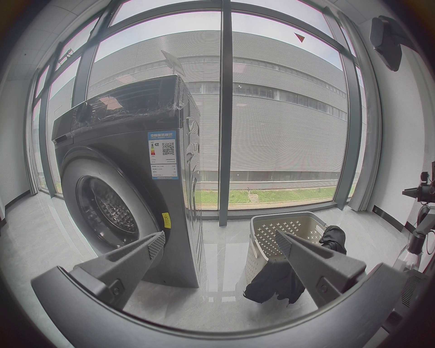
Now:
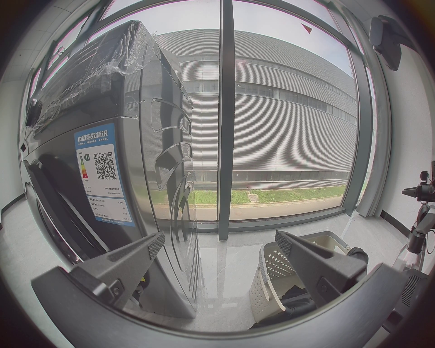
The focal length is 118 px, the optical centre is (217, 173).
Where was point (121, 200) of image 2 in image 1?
[173, 165]
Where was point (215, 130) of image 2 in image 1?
[216, 131]
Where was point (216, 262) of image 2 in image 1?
[217, 243]
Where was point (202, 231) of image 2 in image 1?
[205, 220]
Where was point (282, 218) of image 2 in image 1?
[276, 209]
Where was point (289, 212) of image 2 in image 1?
[282, 204]
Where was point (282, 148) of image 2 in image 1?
[274, 147]
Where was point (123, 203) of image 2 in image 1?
[174, 166]
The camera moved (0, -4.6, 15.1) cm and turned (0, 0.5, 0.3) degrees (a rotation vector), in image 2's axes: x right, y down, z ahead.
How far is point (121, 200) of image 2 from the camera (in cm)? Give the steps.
In image 1: (173, 165)
Lens distortion: too large to triangulate
Depth ≈ 9.9 cm
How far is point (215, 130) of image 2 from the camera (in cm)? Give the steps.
In image 1: (216, 131)
Lens distortion: small
Without the rotation = (216, 131) rotated by (0, -0.5, -0.3) degrees = (215, 131)
Disparity in y = 131 − 130 = 1 px, too small to triangulate
Depth ≈ 69.5 cm
